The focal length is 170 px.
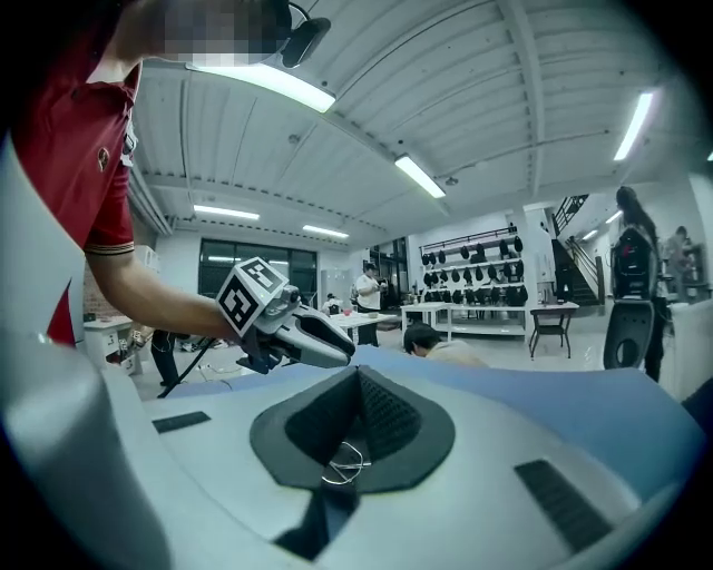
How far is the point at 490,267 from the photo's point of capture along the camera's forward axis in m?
2.61

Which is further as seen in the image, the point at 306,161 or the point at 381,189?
the point at 381,189

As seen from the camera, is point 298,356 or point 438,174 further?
point 438,174

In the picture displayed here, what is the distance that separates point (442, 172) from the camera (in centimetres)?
226.6

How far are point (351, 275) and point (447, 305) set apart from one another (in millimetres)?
3041

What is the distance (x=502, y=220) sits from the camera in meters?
2.89

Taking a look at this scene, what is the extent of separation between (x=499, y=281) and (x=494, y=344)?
113.8 centimetres

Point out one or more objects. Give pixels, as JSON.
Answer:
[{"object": "glasses", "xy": [347, 462]}]

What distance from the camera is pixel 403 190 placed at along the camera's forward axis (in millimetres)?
2793

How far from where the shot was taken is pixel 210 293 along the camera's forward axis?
3.42 m

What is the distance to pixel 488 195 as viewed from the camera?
2.62m

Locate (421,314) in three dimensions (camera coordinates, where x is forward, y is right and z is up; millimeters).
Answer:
(3241, 1263, -641)

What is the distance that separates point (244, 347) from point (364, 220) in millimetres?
4206

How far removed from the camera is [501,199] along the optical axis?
100.55 inches

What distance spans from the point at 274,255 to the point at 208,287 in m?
2.01

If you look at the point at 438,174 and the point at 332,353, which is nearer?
the point at 332,353

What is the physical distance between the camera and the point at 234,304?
17.6cm

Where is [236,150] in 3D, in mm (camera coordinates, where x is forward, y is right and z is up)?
(1614, -1667, 1801)
